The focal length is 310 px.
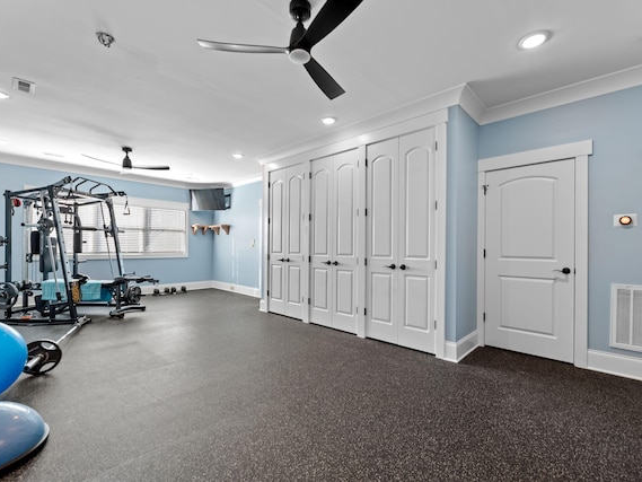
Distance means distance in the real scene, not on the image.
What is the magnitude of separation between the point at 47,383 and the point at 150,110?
2914mm

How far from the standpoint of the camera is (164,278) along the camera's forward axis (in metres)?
7.52

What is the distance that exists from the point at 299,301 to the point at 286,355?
1.53 metres

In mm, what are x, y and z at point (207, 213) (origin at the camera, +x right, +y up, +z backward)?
(-3058, 731, -8289)

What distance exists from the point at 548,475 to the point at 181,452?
6.52 ft

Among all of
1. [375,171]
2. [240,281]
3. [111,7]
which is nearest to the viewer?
[111,7]

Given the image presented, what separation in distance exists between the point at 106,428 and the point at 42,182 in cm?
602

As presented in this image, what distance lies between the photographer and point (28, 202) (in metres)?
4.93

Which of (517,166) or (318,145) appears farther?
(318,145)

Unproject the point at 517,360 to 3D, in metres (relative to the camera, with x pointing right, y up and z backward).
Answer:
(2.03, -1.24, -3.13)

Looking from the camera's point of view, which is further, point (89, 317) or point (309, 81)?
point (89, 317)

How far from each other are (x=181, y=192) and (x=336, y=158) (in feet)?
17.1

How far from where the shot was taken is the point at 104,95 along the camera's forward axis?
324 cm

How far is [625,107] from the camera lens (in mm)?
2767

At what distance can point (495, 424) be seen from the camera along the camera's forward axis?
200cm

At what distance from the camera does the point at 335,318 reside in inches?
169

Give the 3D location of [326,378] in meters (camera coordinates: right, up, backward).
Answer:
(0.05, -1.22, -2.72)

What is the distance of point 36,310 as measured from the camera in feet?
16.9

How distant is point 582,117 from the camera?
2966mm

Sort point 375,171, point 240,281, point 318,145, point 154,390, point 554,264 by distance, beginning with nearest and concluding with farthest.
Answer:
point 154,390 < point 554,264 < point 375,171 < point 318,145 < point 240,281

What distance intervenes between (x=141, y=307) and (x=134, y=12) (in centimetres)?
469

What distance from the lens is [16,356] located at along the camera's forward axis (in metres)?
2.22

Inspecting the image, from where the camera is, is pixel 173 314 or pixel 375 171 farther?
pixel 173 314
